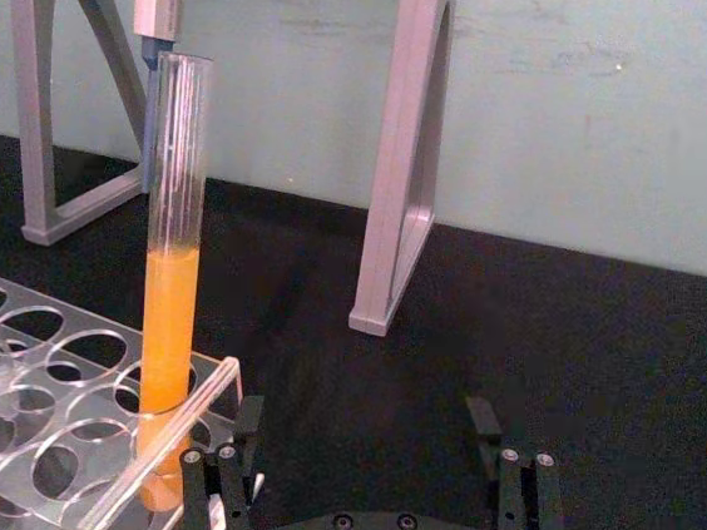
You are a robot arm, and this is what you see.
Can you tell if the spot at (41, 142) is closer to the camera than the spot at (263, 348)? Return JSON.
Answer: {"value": false}
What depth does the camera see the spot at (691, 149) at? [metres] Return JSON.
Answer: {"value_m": 0.377}
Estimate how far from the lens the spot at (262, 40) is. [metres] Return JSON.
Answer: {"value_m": 0.433}
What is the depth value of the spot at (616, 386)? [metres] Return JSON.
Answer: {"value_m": 0.304}
